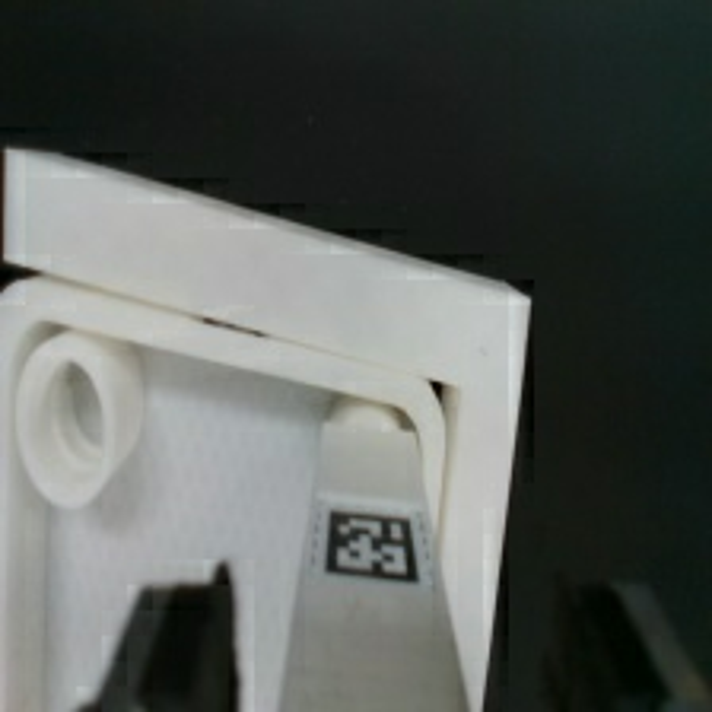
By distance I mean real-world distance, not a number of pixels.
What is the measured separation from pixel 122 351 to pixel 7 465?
1.67 inches

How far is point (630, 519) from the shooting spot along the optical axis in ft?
0.659

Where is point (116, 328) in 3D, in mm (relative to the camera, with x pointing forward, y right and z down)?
(161, -78, -4)

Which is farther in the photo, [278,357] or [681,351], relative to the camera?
[681,351]

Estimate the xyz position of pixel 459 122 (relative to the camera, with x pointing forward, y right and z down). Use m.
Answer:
(0.184, 0.036, -0.047)

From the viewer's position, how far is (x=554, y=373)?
19.4 cm

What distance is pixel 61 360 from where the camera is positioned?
163 mm

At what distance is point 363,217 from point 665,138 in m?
0.112

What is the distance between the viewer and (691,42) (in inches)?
7.18

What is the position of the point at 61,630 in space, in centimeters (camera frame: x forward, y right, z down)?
(20.0, -11.9, 6.3)

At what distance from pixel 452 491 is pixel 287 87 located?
0.099 metres

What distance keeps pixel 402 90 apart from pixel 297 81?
38 millimetres

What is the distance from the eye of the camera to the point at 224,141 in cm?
18.3

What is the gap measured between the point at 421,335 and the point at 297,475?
0.062 m

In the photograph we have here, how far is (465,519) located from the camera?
0.171 metres

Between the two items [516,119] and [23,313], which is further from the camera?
[516,119]

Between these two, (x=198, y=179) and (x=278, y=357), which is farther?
(x=198, y=179)

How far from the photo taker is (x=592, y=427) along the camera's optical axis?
196 millimetres

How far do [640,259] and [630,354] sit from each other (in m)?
0.021

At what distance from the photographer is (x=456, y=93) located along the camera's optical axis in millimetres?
183

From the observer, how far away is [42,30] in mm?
178
